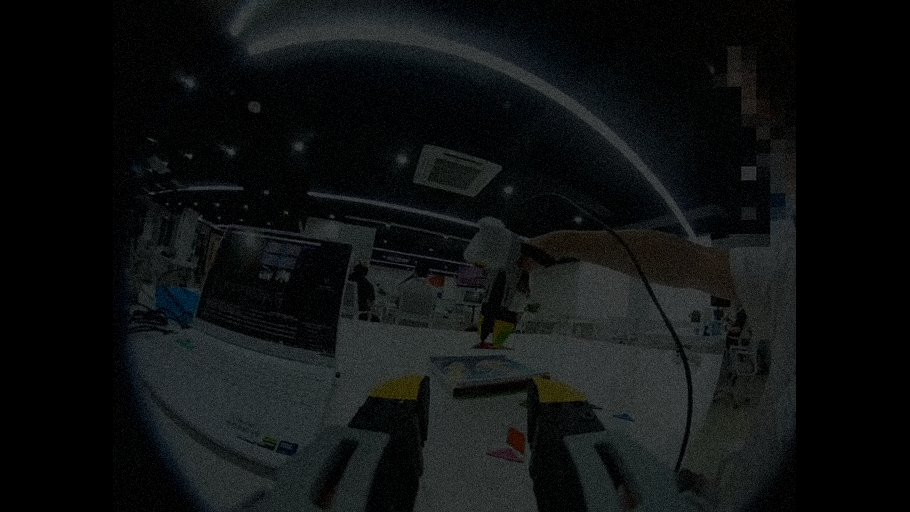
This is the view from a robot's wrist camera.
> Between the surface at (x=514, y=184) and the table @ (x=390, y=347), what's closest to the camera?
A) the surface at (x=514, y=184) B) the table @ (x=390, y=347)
B
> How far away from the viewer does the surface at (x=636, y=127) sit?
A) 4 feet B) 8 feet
A
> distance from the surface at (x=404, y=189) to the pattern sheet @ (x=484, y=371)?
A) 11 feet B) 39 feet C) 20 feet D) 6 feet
A
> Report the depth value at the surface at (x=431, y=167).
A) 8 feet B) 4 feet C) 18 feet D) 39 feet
A
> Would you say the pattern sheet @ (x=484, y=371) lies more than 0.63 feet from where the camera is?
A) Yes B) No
A
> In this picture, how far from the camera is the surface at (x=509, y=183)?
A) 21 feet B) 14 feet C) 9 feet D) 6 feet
C
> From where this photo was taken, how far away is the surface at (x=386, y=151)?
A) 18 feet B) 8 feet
B
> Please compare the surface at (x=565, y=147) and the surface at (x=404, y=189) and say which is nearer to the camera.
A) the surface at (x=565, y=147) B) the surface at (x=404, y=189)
A
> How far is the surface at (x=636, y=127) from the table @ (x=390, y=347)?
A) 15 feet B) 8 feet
B
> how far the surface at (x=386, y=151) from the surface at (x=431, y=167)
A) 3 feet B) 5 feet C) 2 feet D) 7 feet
C
